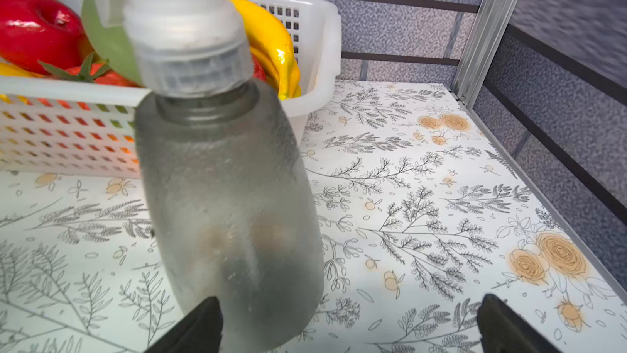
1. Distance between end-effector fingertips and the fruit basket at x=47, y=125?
Roughly 23.9 cm.
